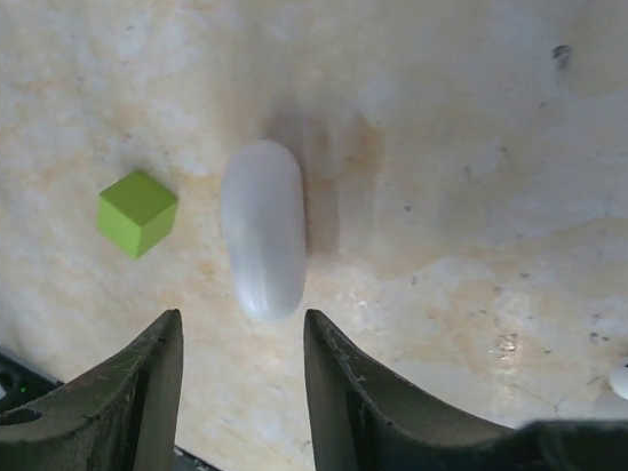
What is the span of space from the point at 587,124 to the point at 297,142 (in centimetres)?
8.3

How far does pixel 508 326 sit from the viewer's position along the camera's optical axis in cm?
16.9

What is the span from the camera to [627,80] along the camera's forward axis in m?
0.117

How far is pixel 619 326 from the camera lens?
5.89 inches

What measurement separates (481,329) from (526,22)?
0.322 feet

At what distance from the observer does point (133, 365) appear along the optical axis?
0.303 feet

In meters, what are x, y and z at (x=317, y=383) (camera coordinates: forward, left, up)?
(0.113, 0.000, -0.034)

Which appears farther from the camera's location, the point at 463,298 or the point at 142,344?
the point at 463,298

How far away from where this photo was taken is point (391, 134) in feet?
0.497

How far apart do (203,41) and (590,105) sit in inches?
4.58

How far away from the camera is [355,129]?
157 mm

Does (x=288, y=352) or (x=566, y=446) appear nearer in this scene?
(x=566, y=446)

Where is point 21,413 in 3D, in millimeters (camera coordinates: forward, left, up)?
(69, 44, -27)

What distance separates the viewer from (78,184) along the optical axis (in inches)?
10.10

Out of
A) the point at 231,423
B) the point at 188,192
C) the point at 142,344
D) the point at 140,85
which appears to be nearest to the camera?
the point at 142,344

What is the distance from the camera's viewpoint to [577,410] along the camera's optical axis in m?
0.173

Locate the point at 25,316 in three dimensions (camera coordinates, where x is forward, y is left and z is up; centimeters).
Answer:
(42.5, 26.5, -7.4)

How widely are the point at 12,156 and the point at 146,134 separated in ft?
0.423

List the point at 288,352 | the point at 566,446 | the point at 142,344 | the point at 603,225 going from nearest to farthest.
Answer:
the point at 566,446 < the point at 142,344 < the point at 603,225 < the point at 288,352

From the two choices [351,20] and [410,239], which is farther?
[410,239]

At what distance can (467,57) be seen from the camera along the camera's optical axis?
130mm

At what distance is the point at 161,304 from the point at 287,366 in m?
0.086

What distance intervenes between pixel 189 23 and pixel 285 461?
0.260 metres
